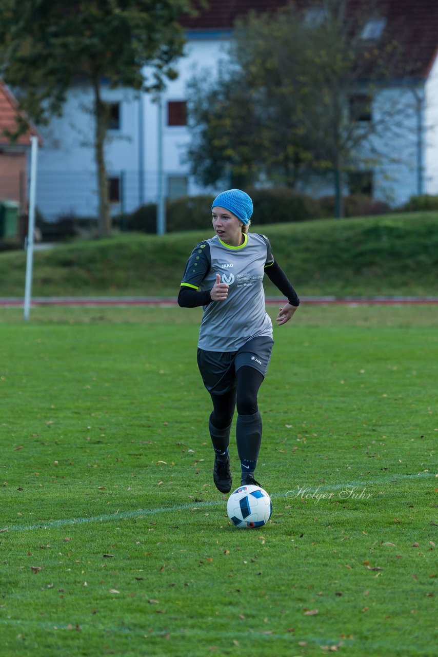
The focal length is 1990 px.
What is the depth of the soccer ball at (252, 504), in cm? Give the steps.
Opposite edges: (226, 506), (271, 506)
True size: about 25.5 cm
Apparent size = 271 - 226 = 45 px
Distance = focal length * true size / apparent size = 1990 * 25.5 / 45 = 1127.7 cm
